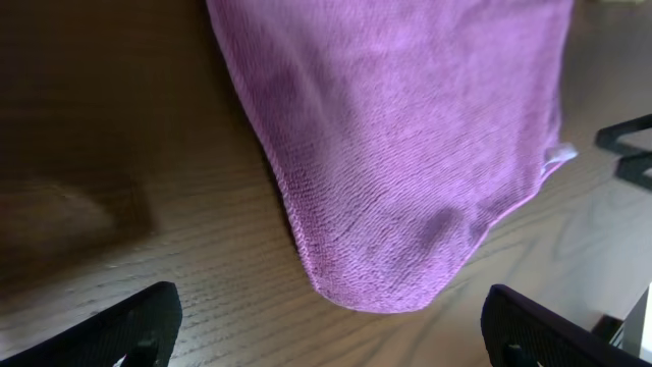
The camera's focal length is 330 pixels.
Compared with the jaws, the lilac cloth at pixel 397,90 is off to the right.
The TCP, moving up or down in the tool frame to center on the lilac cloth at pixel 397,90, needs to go 0.041 metres up.
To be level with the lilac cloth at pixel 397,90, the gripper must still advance 0.101 metres.
